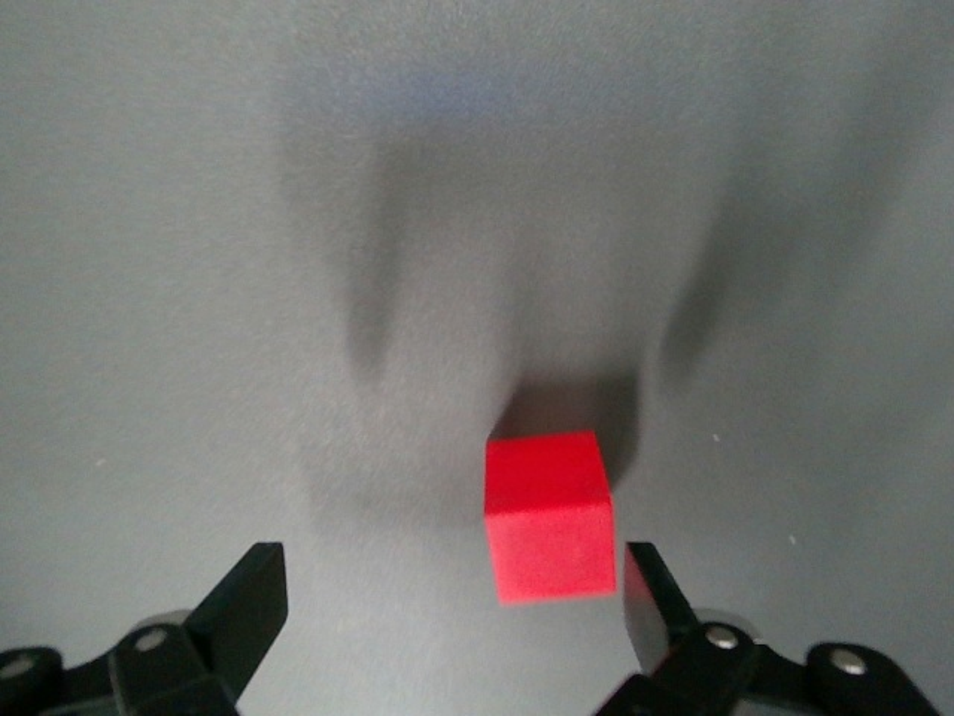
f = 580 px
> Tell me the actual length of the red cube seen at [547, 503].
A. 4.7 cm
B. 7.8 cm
A
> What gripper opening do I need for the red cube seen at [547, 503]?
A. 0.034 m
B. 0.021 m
A
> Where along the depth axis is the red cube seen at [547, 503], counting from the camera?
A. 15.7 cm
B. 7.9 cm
A
